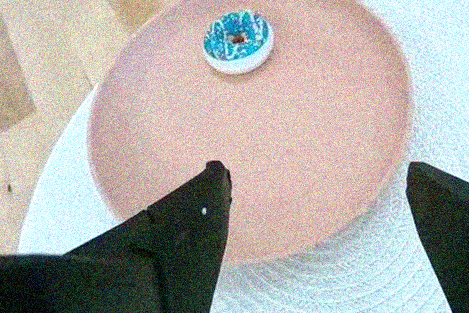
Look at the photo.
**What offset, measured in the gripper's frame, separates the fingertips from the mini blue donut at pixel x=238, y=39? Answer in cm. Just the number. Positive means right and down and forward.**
-4.0, -1.6, +15.4

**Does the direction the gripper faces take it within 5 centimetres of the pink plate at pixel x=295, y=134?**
Yes.

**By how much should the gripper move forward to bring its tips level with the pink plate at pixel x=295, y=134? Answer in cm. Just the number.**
11.1

